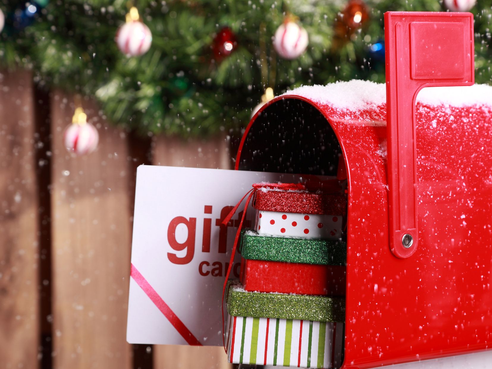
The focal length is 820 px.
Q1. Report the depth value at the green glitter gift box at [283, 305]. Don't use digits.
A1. fifty-seven centimetres

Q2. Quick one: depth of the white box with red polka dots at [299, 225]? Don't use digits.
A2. fifty-eight centimetres

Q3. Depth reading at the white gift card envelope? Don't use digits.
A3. sixty-three centimetres

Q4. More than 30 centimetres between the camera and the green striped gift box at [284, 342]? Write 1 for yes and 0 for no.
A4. 1

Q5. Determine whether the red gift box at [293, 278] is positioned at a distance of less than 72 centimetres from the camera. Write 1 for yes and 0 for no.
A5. 1

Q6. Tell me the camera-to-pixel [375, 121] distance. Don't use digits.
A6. fifty-eight centimetres

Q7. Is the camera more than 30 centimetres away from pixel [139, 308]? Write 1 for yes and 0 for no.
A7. 1

